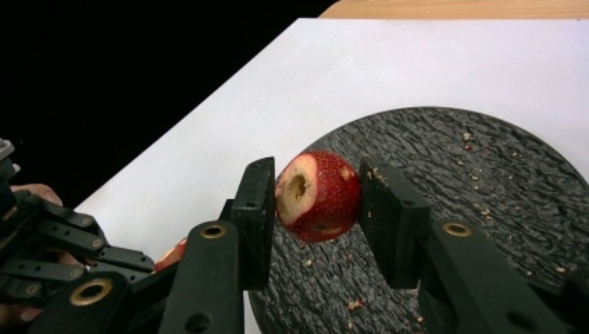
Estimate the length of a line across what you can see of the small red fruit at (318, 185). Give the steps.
Physical size ~ 2.9 cm
Opposite edges: (318, 150), (318, 241)
Apparent size = 241 - 150 = 91 px
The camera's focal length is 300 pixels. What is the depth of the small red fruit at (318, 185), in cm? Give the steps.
Depth = focal length * physical size / apparent size = 300 * 2.9 / 91 = 9.6 cm
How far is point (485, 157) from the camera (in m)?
0.20
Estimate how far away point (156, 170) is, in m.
0.44
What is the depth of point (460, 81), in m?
0.28
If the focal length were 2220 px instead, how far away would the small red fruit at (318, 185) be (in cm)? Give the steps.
Depth = focal length * physical size / apparent size = 2220 * 2.9 / 91 = 70.7 cm
